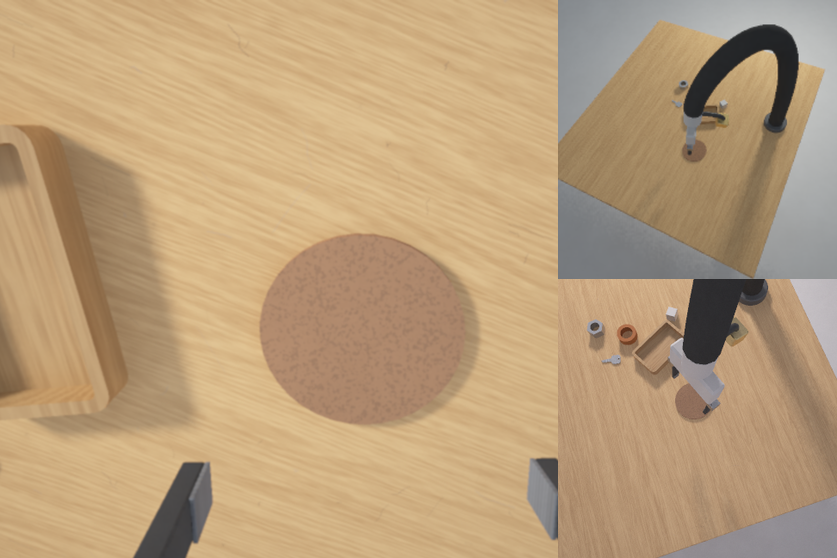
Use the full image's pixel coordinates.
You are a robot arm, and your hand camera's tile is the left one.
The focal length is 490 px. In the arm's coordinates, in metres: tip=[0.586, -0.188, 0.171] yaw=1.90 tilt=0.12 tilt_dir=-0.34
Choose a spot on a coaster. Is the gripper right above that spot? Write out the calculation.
Coaster: at (361, 329)
Going straight down, the gripper lands at: (371, 356)
Offset right in the image ~ -0.004 m
Offset up in the image ~ 0.013 m
Image right, in the arm's axes = (cos(yaw), sin(yaw)) = (cos(1.90), sin(1.90)) = (-0.323, 0.946)
Image up, in the arm's axes = (-sin(yaw), cos(yaw)) = (-0.946, -0.323)
Move = offset right * image right + offset up * image up = -0.004 * (-0.323, 0.946) + 0.013 * (-0.946, -0.323) = (-0.011, -0.008) m
Goal = tip + move = (0.586, -0.188) + (-0.011, -0.008) = (0.575, -0.196) m
Distance to move = sqrt((-0.011)**2 + (-0.008)**2) = 0.014 m
Lined up (within 0.02 m)? 0.014 < 0.02, so yes
